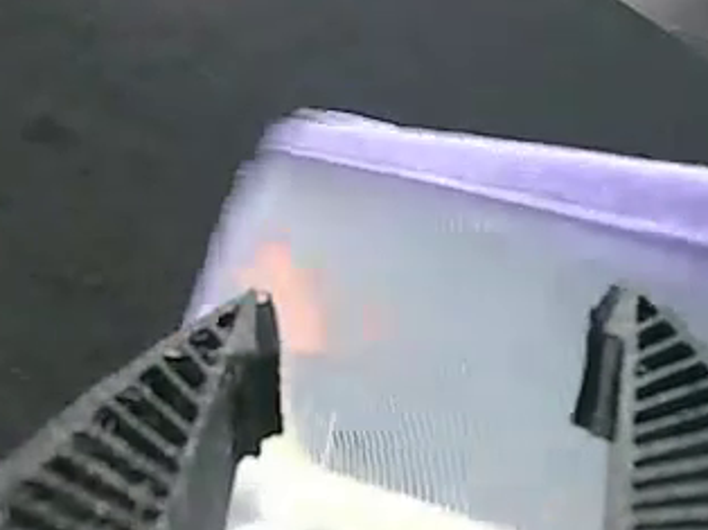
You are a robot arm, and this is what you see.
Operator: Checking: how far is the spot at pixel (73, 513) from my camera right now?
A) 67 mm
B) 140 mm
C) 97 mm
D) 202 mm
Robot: C) 97 mm
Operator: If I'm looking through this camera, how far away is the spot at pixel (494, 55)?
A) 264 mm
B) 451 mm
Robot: B) 451 mm
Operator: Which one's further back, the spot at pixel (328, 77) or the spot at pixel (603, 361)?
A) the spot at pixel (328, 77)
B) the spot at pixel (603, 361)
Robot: A) the spot at pixel (328, 77)
